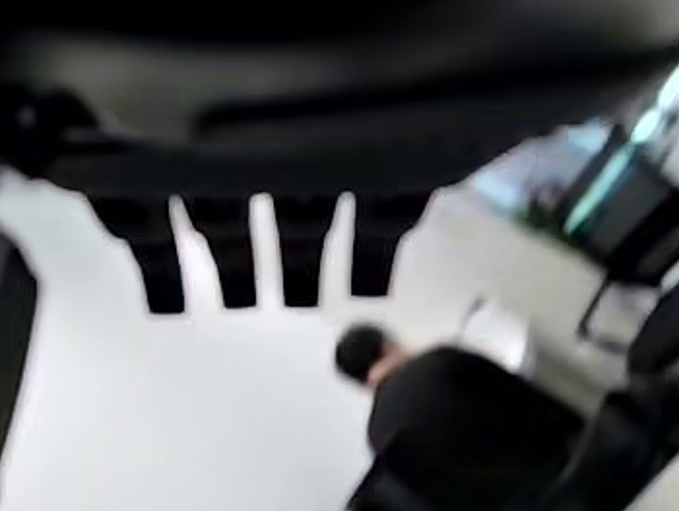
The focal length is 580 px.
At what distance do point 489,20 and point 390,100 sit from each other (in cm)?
1.0

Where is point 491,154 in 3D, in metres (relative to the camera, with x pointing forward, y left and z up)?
(0.070, -0.016, 0.011)

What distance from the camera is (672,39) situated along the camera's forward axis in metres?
0.062

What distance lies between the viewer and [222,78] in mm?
54

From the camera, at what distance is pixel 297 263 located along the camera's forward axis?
5.20 inches

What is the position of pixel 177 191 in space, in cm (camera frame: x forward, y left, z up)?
(7.3, 2.1, 0.8)

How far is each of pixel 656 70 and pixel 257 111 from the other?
40mm

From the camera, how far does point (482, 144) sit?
0.219 ft

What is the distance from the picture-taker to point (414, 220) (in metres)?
0.118

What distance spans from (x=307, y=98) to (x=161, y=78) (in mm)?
13

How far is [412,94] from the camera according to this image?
0.058m

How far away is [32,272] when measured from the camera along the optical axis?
0.072m

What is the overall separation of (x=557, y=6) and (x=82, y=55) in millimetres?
41

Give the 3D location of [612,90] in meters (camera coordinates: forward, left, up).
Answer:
(0.064, -0.026, 0.016)

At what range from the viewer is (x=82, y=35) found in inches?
1.93

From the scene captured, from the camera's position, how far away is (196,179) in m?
0.070
